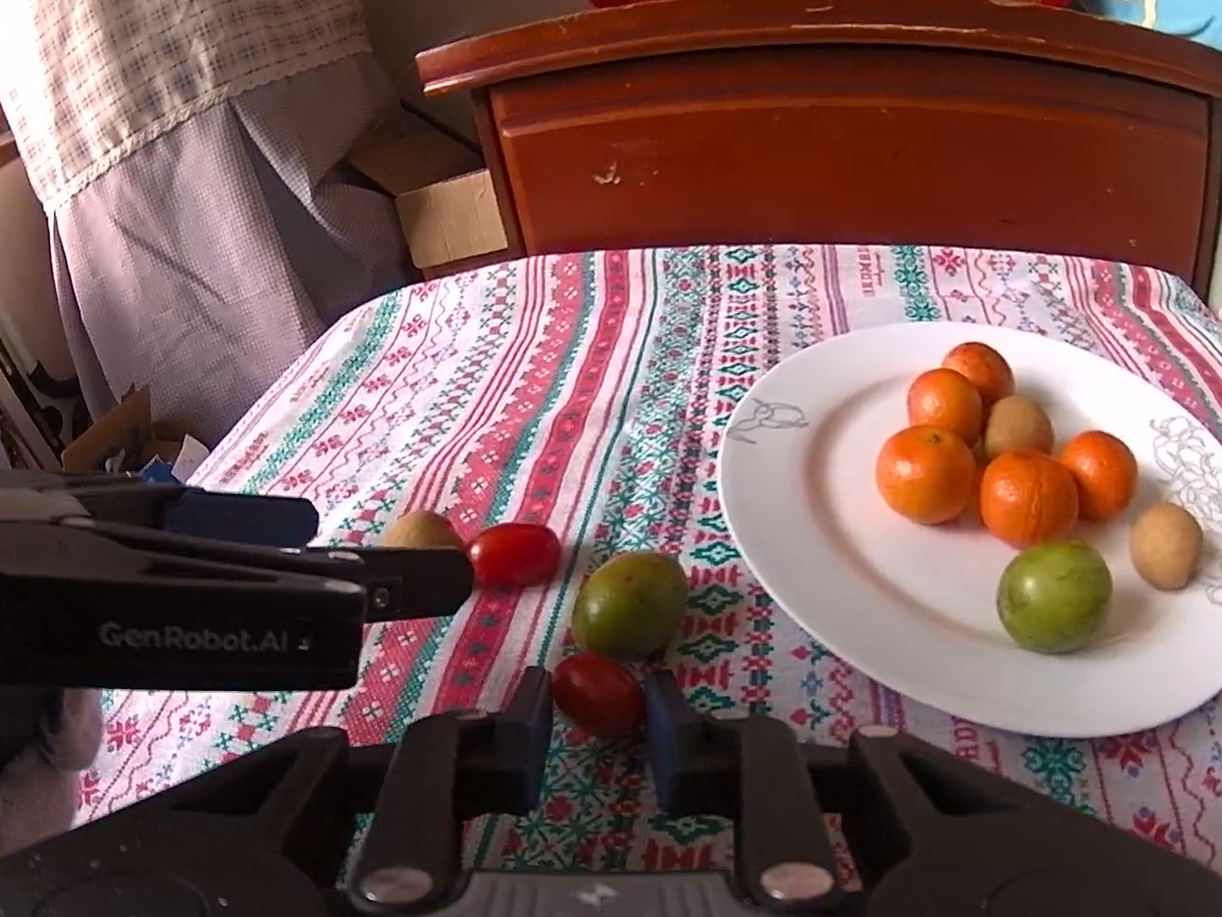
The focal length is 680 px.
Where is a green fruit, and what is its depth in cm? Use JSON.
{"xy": [1054, 596], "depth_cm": 14.1}
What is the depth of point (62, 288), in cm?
47.9
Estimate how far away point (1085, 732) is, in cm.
12.5
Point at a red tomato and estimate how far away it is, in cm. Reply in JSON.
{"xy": [596, 691], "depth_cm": 13.8}
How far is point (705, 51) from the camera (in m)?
0.287
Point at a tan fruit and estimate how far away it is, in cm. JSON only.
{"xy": [1018, 422], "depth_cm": 19.5}
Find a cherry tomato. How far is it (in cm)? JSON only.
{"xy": [510, 555], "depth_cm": 21.3}
